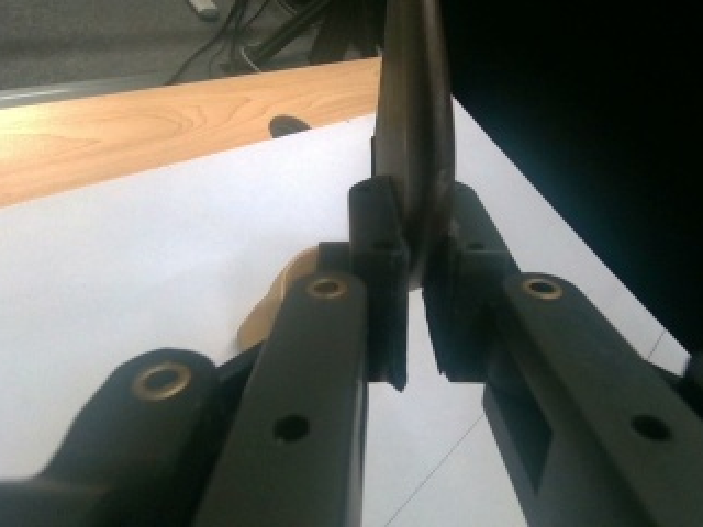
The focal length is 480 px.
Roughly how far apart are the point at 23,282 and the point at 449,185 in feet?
0.96

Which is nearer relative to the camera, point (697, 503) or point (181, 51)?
point (697, 503)

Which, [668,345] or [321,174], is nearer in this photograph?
[321,174]

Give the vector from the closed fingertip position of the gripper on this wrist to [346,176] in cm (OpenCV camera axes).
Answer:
(-1.5, -7.7, 34.4)

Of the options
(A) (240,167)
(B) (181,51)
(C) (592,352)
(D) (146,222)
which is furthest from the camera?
(B) (181,51)

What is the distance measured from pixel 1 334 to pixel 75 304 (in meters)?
0.04

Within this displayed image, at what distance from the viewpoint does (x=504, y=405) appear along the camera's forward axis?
0.08m

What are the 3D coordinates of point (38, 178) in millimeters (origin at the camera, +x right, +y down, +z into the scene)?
(-222, -60, 348)

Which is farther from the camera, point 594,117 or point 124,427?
point 594,117

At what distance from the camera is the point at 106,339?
0.951 feet

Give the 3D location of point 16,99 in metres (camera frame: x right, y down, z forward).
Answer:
(-0.752, -0.369, 1.106)

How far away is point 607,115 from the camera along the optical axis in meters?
0.59

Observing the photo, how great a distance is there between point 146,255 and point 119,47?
1.25 meters

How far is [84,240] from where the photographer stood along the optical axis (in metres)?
0.32

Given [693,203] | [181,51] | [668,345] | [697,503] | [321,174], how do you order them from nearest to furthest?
[697,503] < [321,174] < [668,345] < [693,203] < [181,51]

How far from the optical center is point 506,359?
0.256ft

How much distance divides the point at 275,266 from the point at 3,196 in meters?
0.19

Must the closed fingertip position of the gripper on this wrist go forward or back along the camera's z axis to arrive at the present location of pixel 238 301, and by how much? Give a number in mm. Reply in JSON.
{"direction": "forward", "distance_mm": 231}

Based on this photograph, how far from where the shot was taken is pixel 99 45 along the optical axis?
129.4 cm

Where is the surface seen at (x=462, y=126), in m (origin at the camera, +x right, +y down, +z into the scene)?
(0.139, -0.171, 0.586)

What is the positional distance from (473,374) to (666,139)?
622 millimetres

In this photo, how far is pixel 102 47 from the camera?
129.1 centimetres

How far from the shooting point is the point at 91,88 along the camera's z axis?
3.950 feet

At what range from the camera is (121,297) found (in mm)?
307

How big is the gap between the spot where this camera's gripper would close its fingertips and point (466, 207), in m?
0.02

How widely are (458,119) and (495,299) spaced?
1.818 feet

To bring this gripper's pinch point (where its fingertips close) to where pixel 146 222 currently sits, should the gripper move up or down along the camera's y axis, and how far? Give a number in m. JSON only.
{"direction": "up", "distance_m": 0.024}
